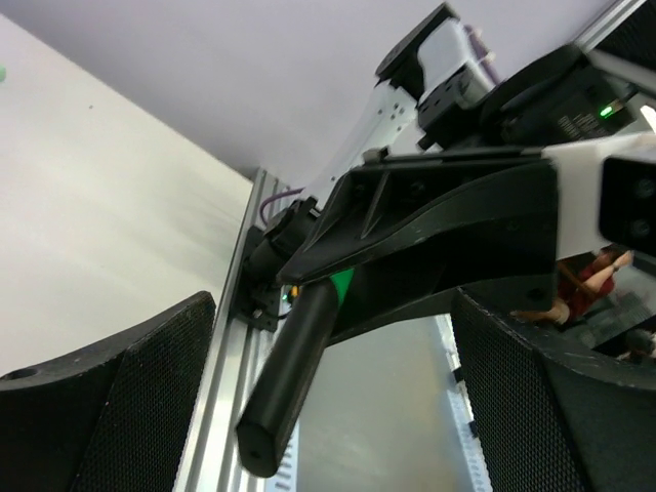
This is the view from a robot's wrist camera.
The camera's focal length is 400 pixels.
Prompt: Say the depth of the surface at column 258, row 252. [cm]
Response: 56.1 cm or so.

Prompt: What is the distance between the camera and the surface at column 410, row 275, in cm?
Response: I'd estimate 19.7 cm.

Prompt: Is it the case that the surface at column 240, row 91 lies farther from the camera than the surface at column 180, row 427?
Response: Yes.

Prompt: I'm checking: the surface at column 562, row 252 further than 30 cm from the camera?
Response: No.

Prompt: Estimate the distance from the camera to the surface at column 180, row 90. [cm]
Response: Approximately 72.9 cm.

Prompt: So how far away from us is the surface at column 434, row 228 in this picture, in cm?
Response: About 16.8 cm from the camera.

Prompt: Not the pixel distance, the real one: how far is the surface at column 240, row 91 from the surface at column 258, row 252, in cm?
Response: 34.9 cm

